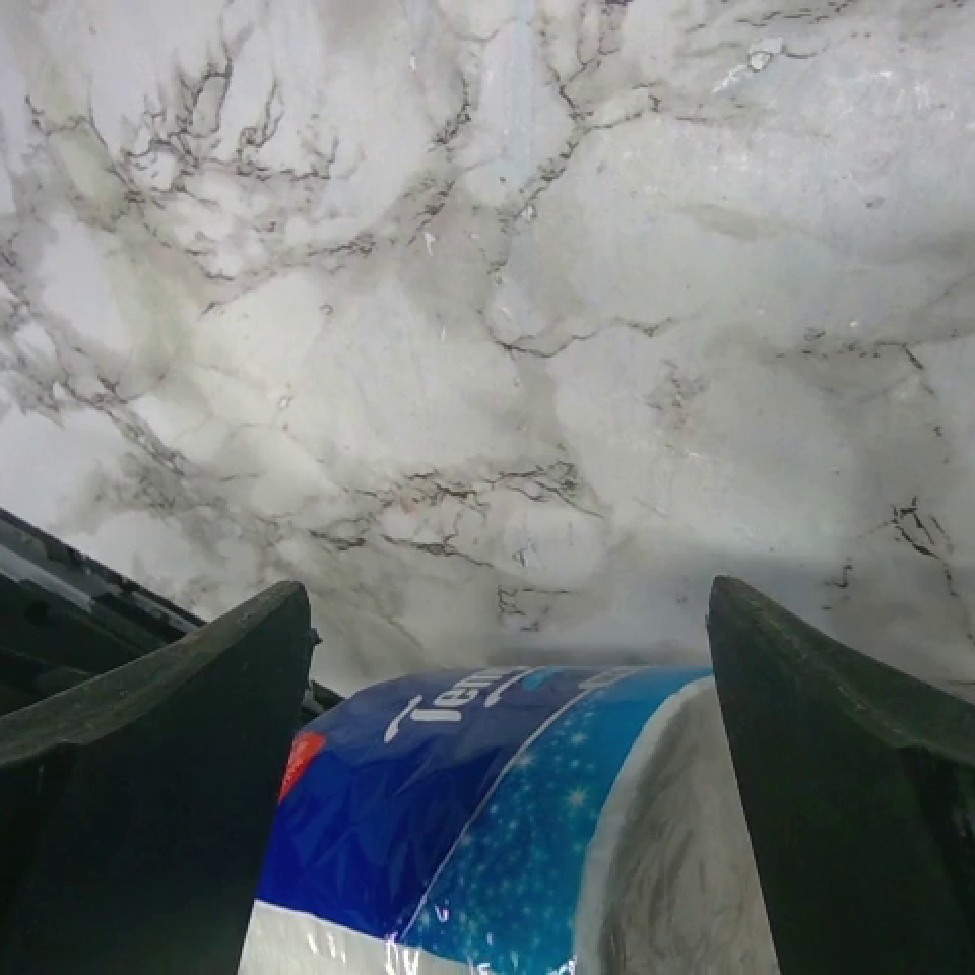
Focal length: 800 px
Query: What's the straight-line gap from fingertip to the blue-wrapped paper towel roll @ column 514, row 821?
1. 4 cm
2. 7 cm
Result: 1
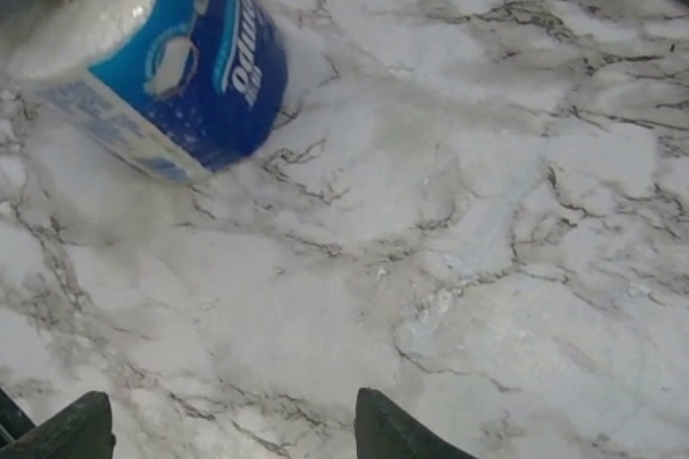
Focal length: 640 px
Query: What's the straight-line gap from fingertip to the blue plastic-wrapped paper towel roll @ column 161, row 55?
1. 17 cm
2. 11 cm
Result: 1
